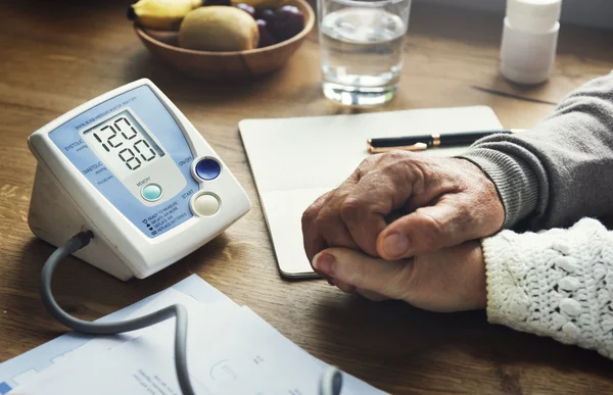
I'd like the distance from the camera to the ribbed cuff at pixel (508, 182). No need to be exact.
roughly 81 cm
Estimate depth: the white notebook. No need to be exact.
roughly 91 cm
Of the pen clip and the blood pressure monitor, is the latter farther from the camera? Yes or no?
no
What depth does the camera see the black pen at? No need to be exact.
roughly 93 cm
